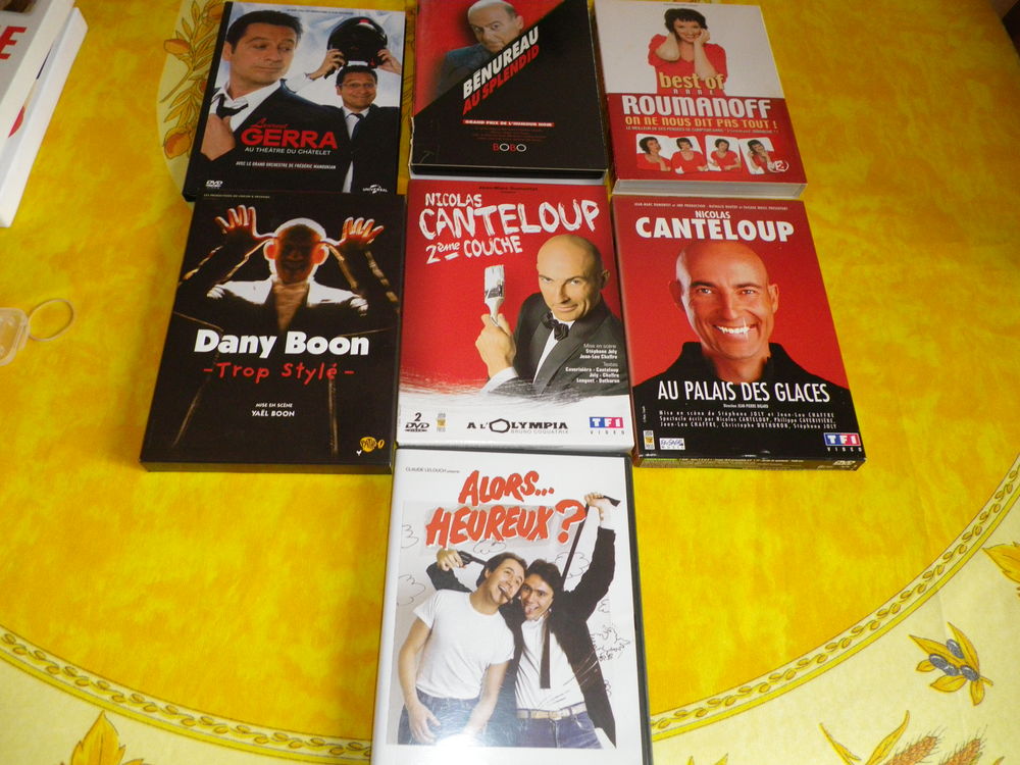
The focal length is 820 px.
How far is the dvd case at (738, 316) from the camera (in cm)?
53.0
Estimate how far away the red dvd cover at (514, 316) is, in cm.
52.3
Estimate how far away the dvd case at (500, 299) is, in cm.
52.3
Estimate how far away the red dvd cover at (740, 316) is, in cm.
53.0
